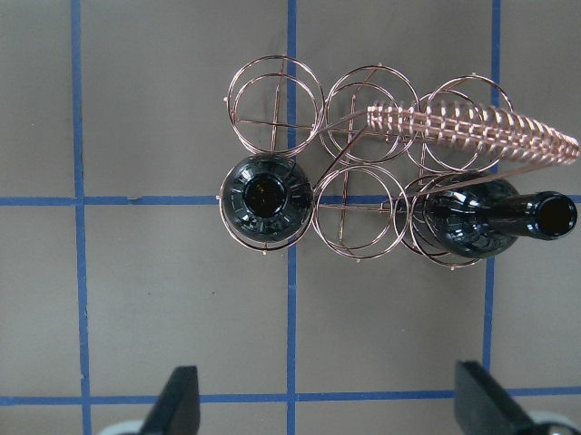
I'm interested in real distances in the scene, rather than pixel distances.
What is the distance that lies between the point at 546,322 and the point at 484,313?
0.260 ft

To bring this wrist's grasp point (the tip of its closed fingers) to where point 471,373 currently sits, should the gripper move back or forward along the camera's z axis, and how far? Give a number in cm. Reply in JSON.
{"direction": "back", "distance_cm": 2.6}

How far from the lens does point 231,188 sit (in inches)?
12.85

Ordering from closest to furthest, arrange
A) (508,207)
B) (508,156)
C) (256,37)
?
1. (508,156)
2. (508,207)
3. (256,37)

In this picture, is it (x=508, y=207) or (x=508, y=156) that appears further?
(x=508, y=207)

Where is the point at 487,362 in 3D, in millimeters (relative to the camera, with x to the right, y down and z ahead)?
(232, 180, 508)

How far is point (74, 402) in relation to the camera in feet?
1.624

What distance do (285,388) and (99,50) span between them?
0.445 m

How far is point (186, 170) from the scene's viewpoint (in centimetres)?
48.0

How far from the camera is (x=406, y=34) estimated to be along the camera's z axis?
0.477 meters

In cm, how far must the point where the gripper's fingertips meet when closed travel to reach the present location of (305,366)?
36.3

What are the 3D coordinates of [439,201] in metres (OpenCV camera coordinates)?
(0.119, -0.011, 0.346)

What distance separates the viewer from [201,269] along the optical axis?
19.23 inches

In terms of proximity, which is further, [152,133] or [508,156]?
[152,133]

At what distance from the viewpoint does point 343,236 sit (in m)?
0.490

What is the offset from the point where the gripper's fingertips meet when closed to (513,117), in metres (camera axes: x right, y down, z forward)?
(0.076, -0.099, 0.007)

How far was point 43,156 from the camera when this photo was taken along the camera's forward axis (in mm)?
473

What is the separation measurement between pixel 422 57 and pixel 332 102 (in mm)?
115

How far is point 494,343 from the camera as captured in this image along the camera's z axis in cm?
50.7

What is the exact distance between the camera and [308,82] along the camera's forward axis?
47.8 centimetres

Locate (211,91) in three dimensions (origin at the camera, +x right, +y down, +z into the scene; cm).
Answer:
(-9.6, -13.9, 47.4)

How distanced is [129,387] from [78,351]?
0.240 feet

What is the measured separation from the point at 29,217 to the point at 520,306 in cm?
58.6

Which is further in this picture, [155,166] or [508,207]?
[155,166]

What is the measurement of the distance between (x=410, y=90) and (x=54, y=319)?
0.491 metres

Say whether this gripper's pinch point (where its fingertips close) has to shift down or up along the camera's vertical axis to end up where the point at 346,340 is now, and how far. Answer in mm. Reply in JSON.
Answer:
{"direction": "down", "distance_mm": 90}

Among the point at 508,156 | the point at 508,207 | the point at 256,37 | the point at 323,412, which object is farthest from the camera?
the point at 323,412
